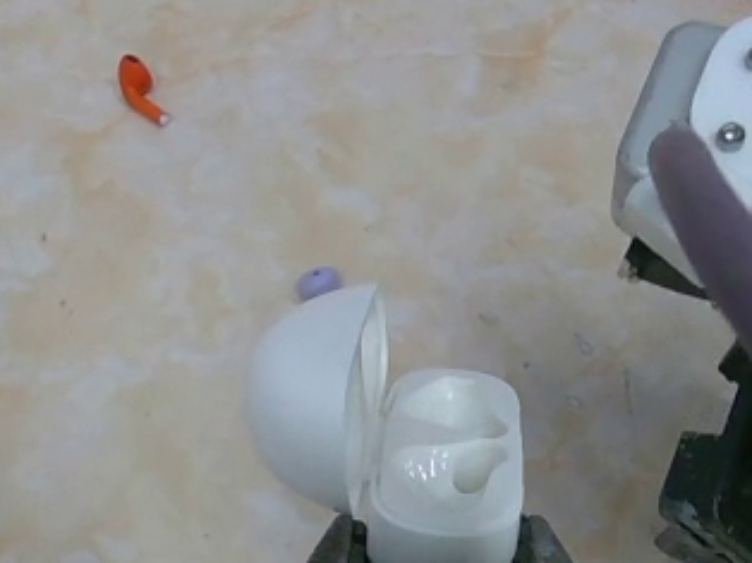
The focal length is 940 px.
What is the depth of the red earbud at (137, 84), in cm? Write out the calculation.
True size ≈ 2.8 cm
Edge pixels: (127, 57), (150, 120)
Size in pixels = √((150 − 127)² + (120 − 57)²) = 67 px
Distance from the camera = focal length × true size ÷ size in pixels = 940 × 2.8 ÷ 67 = 39.3 cm
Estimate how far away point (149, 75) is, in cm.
39.6
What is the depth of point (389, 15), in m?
0.432
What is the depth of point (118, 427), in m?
0.336
